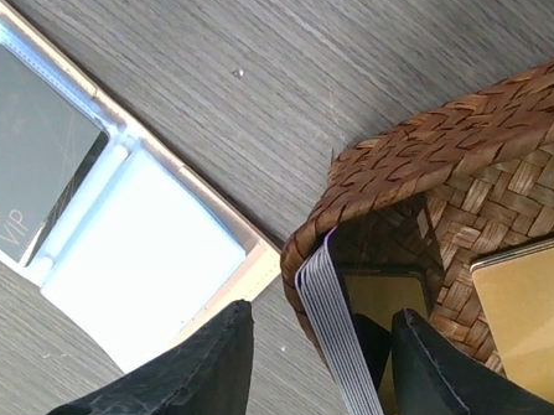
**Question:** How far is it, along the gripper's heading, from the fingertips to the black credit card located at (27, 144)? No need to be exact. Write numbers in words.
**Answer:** ninety millimetres

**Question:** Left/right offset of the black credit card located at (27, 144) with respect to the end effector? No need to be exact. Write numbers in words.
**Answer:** one hundred twenty-one millimetres left

